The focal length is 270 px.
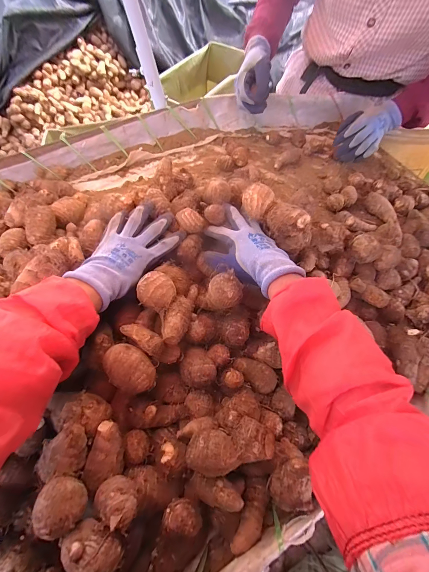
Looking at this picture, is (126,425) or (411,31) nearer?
(126,425)

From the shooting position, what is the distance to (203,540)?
1.123 feet

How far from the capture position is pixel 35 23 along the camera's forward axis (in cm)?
154.8

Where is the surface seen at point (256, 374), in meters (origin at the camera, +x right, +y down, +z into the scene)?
(0.063, 0.134, 0.415)

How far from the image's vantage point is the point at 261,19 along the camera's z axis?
652 millimetres

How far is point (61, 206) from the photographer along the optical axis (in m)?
0.557

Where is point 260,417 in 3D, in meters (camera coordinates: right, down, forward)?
(0.065, 0.186, 0.387)

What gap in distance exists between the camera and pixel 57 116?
1670 mm

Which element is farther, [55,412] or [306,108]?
[306,108]

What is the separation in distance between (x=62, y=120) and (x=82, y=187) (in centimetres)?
142.9

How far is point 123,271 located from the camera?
1.293ft

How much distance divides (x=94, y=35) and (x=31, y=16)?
333 millimetres

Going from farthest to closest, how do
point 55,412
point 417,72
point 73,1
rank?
point 73,1
point 417,72
point 55,412

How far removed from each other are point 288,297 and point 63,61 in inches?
84.64

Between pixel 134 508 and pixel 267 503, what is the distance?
0.160 meters

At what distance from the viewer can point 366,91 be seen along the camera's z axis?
0.697 m

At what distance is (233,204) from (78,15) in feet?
6.474

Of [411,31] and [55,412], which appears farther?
[411,31]

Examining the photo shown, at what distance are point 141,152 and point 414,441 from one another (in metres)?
0.729

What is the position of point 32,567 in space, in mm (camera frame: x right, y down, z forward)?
(-189, 291, 284)

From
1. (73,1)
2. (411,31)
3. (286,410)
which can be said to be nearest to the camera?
(286,410)

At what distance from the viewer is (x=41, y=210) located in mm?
512

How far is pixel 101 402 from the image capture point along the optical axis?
0.362 metres
